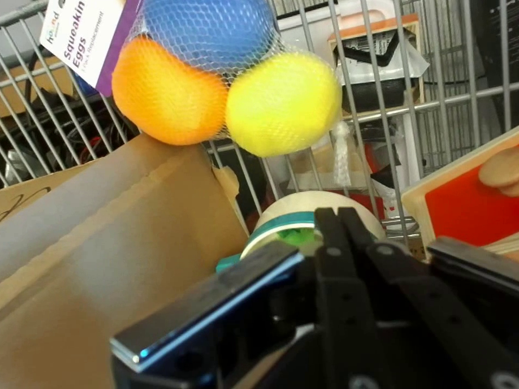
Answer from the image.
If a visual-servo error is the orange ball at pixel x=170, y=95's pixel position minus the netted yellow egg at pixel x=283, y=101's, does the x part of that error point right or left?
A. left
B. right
A. left
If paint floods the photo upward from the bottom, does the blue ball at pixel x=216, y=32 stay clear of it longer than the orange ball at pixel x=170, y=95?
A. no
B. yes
B. yes
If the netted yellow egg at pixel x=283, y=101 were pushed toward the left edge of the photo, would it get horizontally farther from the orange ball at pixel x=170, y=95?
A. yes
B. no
B. no
